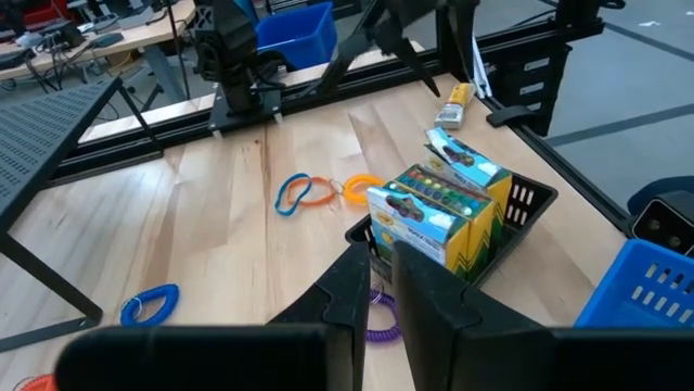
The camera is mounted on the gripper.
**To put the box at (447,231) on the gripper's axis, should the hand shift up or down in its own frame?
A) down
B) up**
A

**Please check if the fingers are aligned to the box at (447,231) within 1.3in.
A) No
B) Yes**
A

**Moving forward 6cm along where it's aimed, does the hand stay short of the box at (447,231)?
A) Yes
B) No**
A

